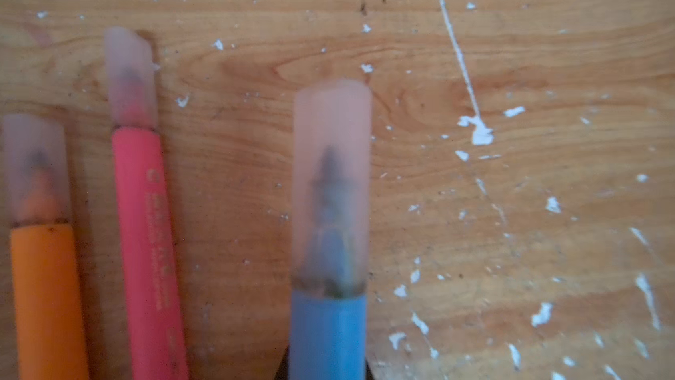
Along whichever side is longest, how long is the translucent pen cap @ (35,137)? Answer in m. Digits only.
0.036
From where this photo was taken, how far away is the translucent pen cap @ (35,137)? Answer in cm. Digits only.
9.3
